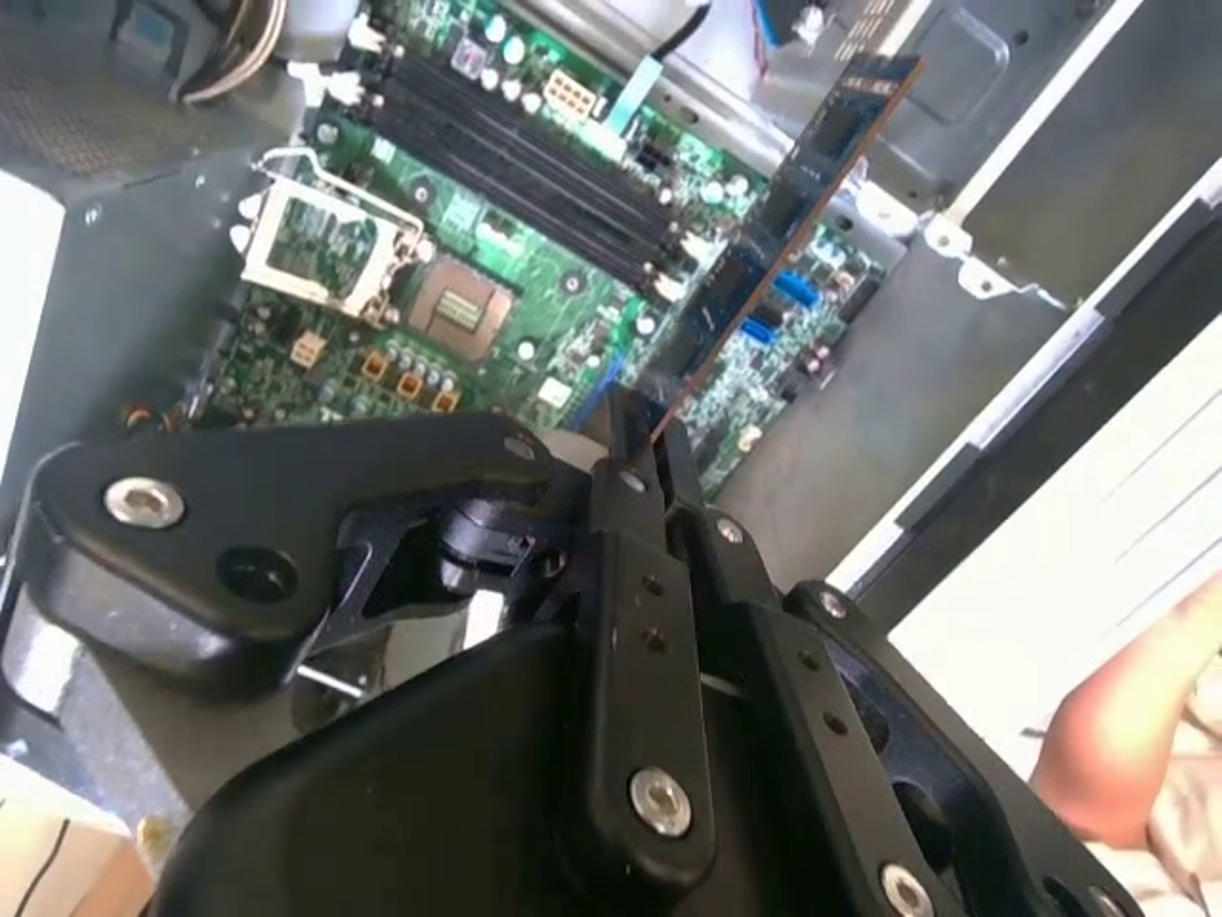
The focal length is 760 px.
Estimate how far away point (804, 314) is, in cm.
34.9
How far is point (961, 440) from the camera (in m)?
0.214
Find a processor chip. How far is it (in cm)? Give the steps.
Location: (461, 306)
Edges: (421, 286), (498, 331)
Size in pixels = √((498 - 421)² + (331 - 286)²) = 89 px
Physical size ≈ 4.0 cm
Depth = focal length × physical size / size in pixels = 760 × 4.0 / 89 = 34.2 cm
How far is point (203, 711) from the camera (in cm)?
6.6
